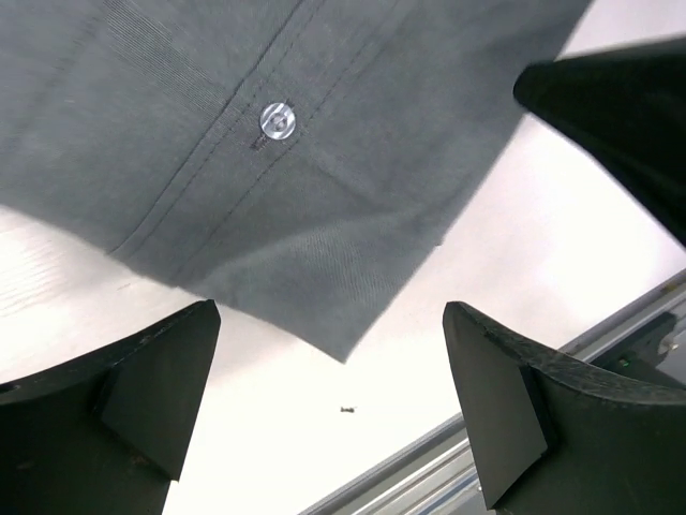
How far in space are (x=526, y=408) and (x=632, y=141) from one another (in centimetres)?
7.5

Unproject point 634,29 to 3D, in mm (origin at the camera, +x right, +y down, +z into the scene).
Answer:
(182, -148, 263)

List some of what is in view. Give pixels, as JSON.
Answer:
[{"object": "button placket", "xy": [277, 120]}]

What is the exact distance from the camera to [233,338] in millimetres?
215

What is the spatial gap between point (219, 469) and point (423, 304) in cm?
15.9

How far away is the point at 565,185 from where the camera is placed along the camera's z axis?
291mm

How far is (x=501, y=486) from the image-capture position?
0.327ft

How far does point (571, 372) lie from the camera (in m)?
0.08

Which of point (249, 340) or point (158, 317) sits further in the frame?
point (249, 340)

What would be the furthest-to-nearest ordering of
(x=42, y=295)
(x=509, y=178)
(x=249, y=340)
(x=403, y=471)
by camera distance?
(x=403, y=471) → (x=509, y=178) → (x=249, y=340) → (x=42, y=295)

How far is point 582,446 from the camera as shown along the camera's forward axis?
65mm

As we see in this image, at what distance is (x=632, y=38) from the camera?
26.5 cm

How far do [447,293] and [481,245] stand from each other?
3.9 cm

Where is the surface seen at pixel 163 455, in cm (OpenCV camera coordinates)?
(-4.8, 5.0, 10.8)

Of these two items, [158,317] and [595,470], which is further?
[158,317]

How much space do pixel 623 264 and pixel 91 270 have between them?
15.96 inches

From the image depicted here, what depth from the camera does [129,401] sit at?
0.300ft

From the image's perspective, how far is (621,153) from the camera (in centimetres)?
11.2
